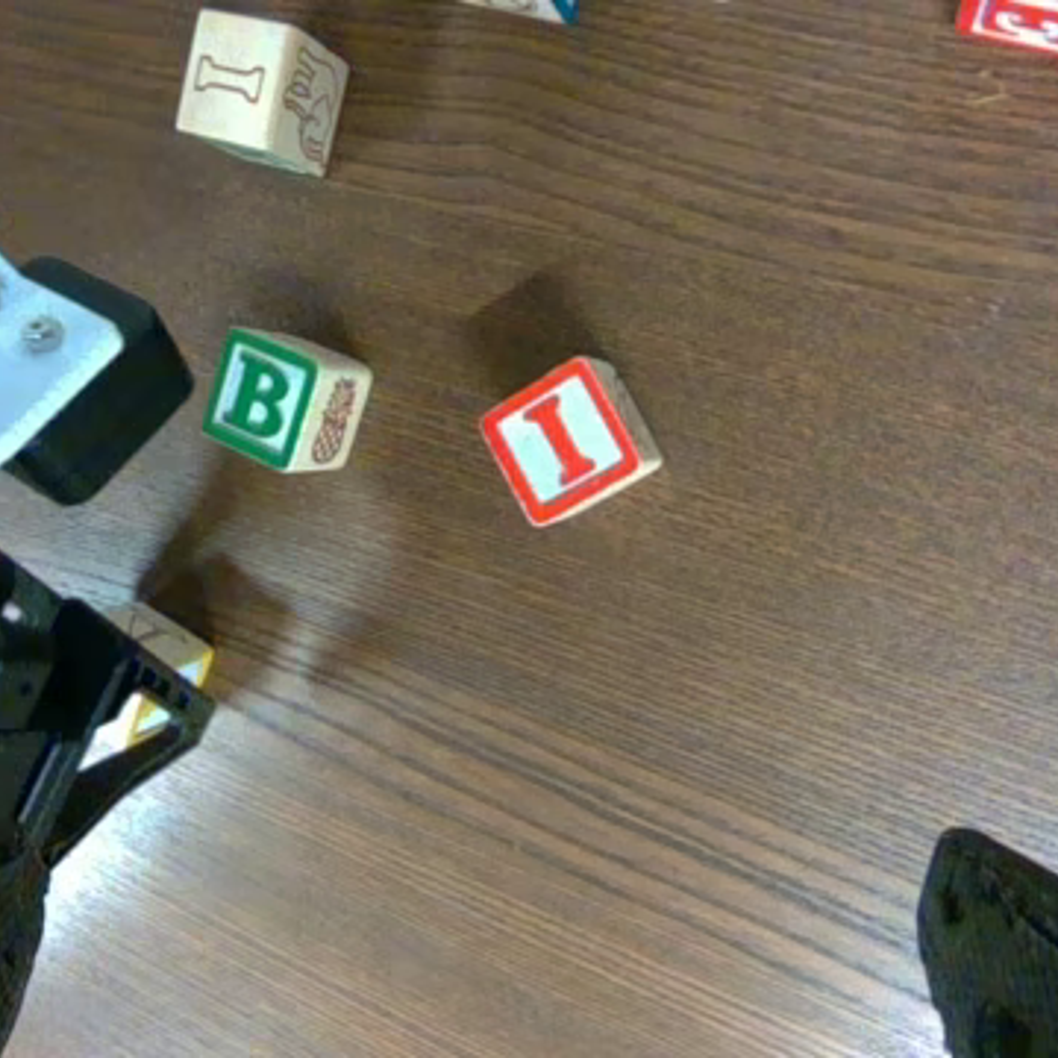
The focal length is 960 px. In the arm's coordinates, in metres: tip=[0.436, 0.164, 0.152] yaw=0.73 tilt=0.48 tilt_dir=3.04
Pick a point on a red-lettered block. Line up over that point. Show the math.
Red-lettered block: at (565, 436)
Spot straight below the gripper: (686, 618)
Error right in the picture ≈ -0.025 m
Error up in the picture ≈ 0.046 m
Picture right, in the arm's axes = (cos(yaw), sin(yaw)) = (cos(0.73), sin(0.73)) = (0.745, 0.667)
Picture up, in the arm's axes = (-sin(yaw), cos(yaw)) = (-0.667, 0.745)
Move = error right × picture right + error up × picture up = -0.025 × (0.745, 0.667) + 0.046 × (-0.667, 0.745) = (-0.049, 0.018) m
New position = tip + move = (0.436, 0.164) + (-0.049, 0.018) = (0.387, 0.182) m
Distance to move = √((-0.049)² + 0.018²) = 0.052 m
Lined up before moving (within 0.02 m)? 0.052 ≥ 0.02, so no
